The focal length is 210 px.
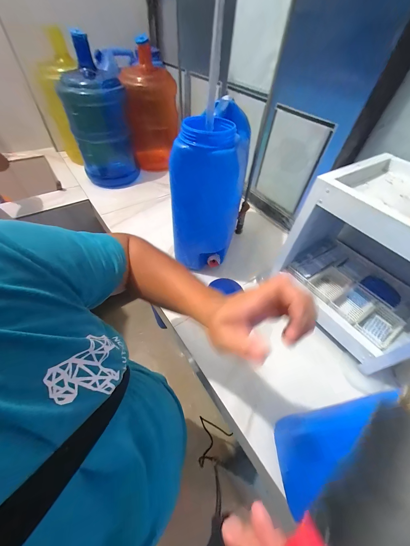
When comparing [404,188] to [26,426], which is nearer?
[26,426]

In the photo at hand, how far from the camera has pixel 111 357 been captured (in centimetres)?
26.6

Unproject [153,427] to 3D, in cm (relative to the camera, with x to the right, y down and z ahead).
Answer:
(-7.8, 23.5, 32.3)

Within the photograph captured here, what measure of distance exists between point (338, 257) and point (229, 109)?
549 mm

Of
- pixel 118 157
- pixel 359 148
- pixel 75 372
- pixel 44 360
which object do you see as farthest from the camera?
pixel 118 157

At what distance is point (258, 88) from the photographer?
872mm

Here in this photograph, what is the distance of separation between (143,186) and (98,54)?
1.961 ft

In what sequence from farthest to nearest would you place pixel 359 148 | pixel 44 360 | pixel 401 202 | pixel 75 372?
pixel 359 148
pixel 401 202
pixel 75 372
pixel 44 360

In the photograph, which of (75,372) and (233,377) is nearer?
(75,372)

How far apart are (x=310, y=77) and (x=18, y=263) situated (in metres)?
1.575

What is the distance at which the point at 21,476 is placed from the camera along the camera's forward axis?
15.5 centimetres

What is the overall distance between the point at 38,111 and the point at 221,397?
5.263 ft

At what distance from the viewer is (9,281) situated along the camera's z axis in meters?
0.178

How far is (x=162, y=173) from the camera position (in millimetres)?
1104

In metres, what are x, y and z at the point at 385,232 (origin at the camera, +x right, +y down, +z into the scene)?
(0.340, -0.077, 0.402)

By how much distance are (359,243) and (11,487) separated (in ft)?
2.859

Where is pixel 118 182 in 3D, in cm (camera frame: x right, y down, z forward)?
(-42.4, -44.5, 104.5)

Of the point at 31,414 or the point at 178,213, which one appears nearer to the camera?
the point at 31,414

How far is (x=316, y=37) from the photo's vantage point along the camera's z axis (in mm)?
966

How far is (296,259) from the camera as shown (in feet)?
2.246

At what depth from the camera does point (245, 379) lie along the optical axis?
0.524m

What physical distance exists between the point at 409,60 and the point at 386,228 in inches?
15.67

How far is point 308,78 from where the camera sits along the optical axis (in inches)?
44.70
